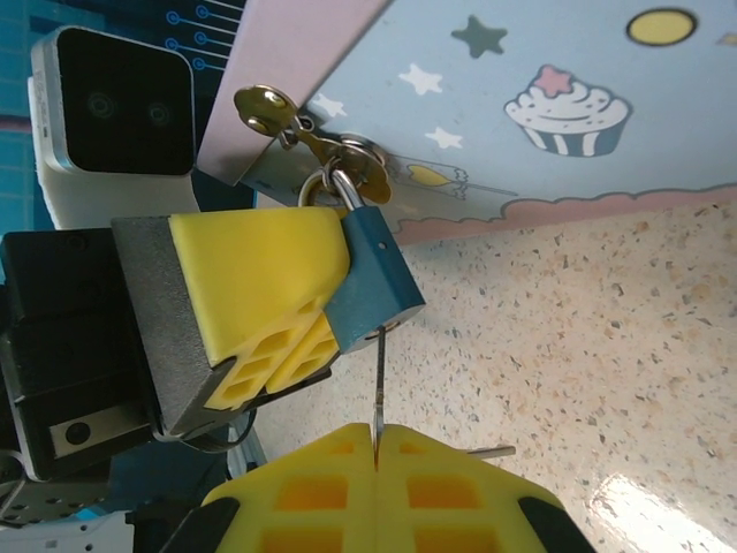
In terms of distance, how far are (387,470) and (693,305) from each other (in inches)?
3.74

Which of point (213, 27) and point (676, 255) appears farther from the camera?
point (213, 27)

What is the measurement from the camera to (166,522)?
1.463 feet

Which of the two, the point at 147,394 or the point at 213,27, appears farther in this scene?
the point at 213,27

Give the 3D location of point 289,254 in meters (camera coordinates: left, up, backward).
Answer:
(0.017, 0.006, -0.095)

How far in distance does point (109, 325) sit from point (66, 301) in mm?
13

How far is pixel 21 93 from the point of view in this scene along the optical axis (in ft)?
1.97

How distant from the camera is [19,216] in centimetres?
62.3

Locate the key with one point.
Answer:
[379, 386]

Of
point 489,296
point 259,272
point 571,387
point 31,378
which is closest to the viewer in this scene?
point 259,272

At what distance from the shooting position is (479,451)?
0.614 feet

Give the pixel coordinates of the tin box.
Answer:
[553,115]

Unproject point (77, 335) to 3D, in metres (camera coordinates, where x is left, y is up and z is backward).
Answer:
(0.083, -0.015, -0.126)

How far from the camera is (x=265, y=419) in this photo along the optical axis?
1.811 ft

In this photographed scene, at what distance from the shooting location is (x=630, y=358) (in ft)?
0.43

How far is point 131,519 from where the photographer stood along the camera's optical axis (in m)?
0.43

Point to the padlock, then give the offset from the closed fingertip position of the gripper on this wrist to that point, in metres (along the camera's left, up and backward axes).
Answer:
[371, 282], offset (0.001, 0.034, -0.001)

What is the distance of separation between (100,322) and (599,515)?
0.528 feet

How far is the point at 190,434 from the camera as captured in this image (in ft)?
0.41

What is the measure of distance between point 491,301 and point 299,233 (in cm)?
11.4
